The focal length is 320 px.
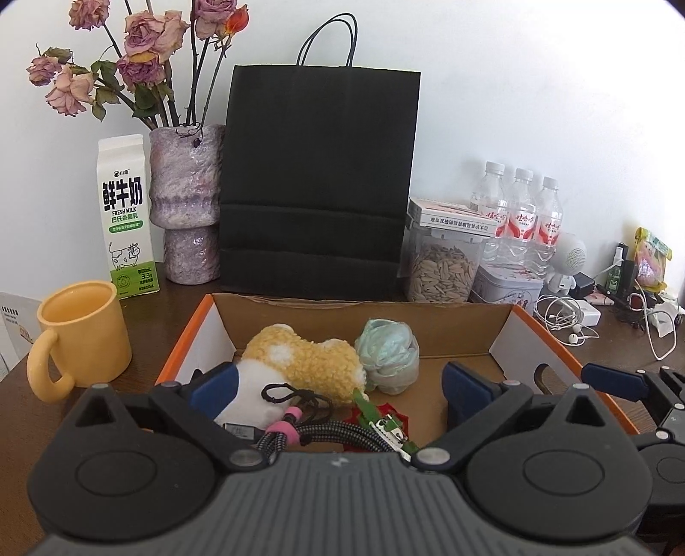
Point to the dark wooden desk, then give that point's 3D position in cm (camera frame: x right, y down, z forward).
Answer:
[150,316], at (-24.8, 4.0, 36.4)

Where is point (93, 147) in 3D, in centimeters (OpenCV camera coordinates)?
(-49.4, -27.7, 45.3)

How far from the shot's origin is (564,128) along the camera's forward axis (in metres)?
0.45

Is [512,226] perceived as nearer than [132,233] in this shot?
No

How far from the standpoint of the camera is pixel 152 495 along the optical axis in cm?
4.1

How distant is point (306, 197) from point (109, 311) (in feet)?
0.91

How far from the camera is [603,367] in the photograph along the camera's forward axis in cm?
15.9

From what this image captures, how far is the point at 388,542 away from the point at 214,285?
1.559 feet

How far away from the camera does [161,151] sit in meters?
0.36

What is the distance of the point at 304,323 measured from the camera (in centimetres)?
30.7

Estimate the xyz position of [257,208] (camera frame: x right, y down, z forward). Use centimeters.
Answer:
(-11.2, -10.4, 41.3)

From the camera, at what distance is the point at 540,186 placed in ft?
1.58

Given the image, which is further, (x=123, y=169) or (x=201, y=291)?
(x=201, y=291)

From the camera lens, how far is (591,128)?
44.2 cm

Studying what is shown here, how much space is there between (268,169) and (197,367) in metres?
0.28

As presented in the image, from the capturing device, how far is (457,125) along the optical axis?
0.46 metres

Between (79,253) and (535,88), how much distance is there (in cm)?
99.7

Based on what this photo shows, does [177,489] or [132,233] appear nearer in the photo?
[177,489]
